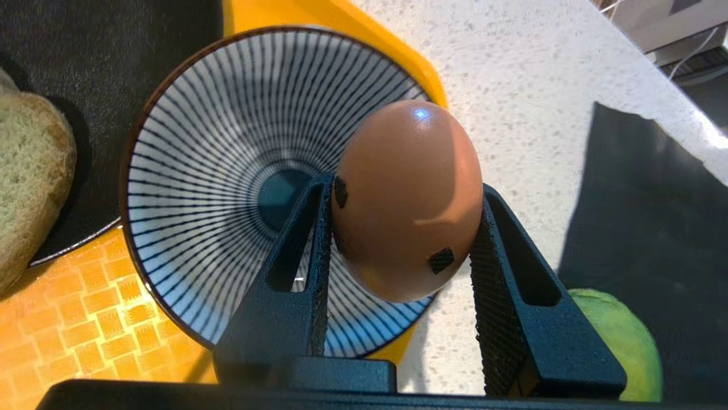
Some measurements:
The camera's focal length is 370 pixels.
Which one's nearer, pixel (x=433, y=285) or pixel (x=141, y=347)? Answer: pixel (x=433, y=285)
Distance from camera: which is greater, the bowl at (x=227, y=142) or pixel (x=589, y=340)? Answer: bowl at (x=227, y=142)
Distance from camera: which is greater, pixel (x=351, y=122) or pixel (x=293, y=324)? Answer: pixel (x=351, y=122)
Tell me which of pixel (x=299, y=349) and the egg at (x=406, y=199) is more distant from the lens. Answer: egg at (x=406, y=199)
